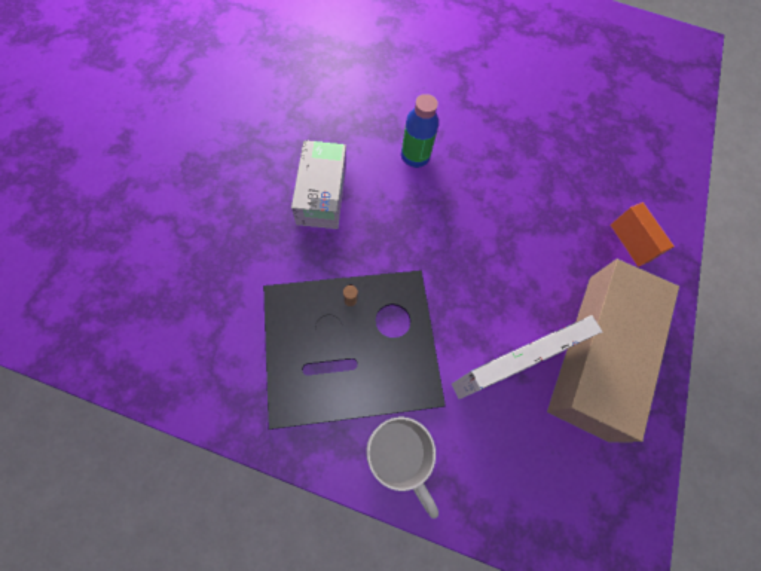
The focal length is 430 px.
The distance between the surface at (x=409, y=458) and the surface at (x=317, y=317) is 8.3 in.
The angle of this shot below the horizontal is 69°.
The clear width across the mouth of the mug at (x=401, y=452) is 2.7 in.
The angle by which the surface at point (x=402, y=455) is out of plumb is 90°.
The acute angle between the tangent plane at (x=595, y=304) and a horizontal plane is 90°.
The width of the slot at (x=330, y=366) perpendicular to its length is 0.6 in.
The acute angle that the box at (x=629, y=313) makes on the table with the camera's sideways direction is 64°.
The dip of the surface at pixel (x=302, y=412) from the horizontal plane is 0°.
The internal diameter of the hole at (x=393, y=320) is 1.9 in.
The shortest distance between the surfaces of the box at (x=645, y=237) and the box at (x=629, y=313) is 2.0 in.
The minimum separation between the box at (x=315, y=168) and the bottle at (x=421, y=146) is 3.5 in.
